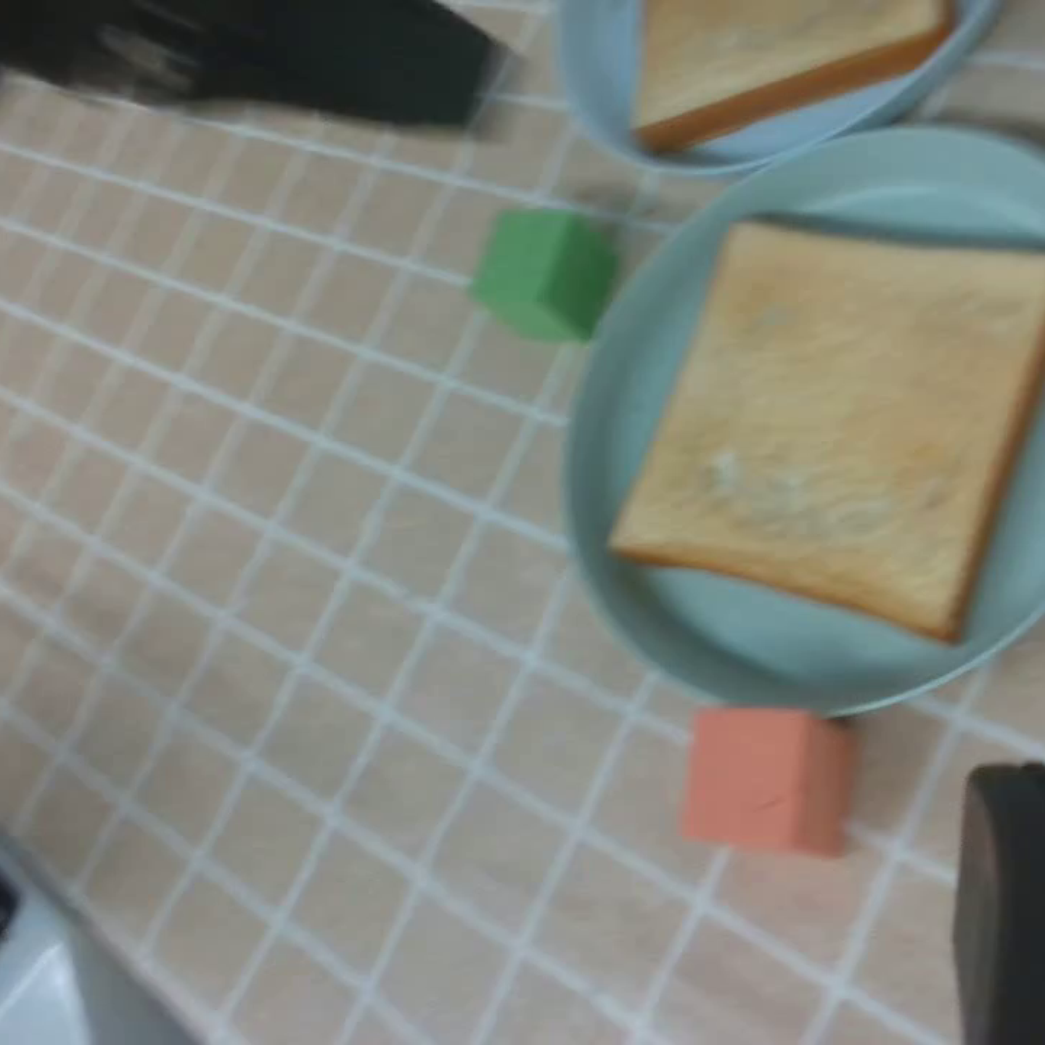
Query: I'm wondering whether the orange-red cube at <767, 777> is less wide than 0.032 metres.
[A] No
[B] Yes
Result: A
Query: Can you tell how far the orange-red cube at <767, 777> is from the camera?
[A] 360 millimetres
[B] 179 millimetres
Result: A
